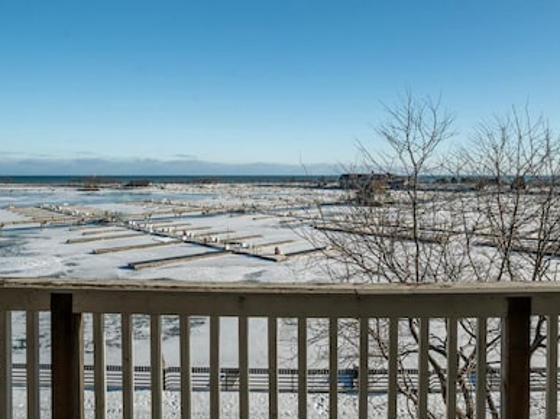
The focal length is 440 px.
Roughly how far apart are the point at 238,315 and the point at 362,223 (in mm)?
3889

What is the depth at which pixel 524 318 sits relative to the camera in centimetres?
129

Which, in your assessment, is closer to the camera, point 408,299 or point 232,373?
point 408,299

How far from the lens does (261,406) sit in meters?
6.38

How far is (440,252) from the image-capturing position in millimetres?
4833

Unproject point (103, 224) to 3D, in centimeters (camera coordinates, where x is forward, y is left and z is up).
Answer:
(2739, 1007, -77)

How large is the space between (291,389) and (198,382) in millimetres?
1451

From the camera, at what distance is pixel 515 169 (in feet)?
15.6

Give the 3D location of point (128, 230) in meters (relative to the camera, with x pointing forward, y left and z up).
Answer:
(25.03, 7.95, -1.02)

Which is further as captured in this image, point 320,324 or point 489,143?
point 320,324

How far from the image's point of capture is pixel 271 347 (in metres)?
1.50

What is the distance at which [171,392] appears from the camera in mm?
6975

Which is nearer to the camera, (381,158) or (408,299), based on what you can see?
(408,299)

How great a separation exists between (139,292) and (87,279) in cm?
24

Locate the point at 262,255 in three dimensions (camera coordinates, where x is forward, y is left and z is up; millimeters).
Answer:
(16815, 555, -1657)

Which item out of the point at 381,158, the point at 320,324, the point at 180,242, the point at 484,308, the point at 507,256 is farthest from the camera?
the point at 180,242

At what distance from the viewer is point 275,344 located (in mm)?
1464

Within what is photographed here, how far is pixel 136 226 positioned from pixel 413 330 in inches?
927

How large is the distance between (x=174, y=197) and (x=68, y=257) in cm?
3802

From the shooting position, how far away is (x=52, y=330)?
1.50 metres

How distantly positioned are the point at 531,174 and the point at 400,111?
1.69 metres

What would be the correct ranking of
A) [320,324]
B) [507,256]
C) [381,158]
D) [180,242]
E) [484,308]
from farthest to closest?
[180,242] > [320,324] > [381,158] > [507,256] > [484,308]

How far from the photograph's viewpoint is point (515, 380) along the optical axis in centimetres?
133
